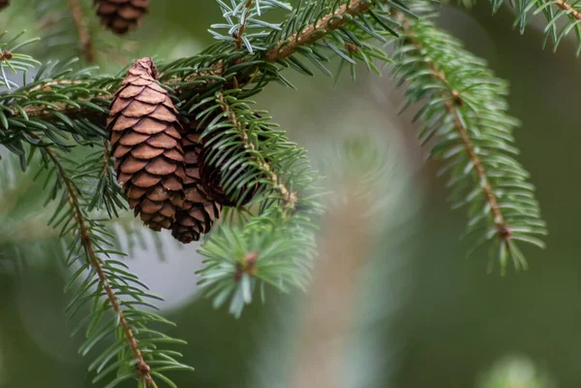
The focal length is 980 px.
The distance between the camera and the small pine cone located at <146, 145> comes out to 26.2 cm.
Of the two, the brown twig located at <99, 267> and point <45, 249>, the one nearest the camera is the brown twig located at <99, 267>.
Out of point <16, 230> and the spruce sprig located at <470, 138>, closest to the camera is the spruce sprig located at <470, 138>.
